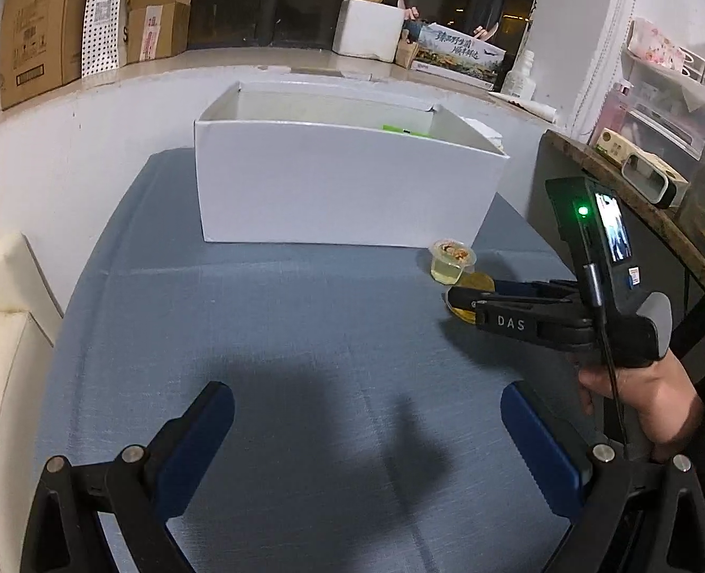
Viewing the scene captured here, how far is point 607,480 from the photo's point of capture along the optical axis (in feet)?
0.159

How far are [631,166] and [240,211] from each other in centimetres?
74.9

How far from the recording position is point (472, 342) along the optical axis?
0.845 ft

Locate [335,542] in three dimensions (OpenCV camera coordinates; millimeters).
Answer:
(-11, 139, 137)

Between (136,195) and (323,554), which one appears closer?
(323,554)

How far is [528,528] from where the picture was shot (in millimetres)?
145

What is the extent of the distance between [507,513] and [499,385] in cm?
10.3

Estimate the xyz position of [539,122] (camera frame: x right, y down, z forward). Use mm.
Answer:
(449, -403, 621)

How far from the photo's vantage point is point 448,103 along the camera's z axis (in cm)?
54.9

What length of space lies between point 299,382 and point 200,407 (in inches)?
4.86

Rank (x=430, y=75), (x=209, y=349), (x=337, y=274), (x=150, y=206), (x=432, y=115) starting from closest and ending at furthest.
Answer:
(x=209, y=349), (x=337, y=274), (x=150, y=206), (x=432, y=115), (x=430, y=75)

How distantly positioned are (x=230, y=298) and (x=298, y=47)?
95.6 centimetres

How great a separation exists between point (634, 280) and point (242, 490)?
273mm

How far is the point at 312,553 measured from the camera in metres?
0.130

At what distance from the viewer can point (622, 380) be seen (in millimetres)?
132

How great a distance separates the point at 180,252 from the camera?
0.899ft

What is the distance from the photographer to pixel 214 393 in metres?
0.096

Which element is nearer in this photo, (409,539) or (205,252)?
(409,539)

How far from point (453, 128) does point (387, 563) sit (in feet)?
1.472

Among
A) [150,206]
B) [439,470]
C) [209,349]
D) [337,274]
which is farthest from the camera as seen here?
[150,206]

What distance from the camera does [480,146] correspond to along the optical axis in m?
0.315

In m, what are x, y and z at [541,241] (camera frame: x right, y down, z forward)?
(0.275, -0.066, 0.413)
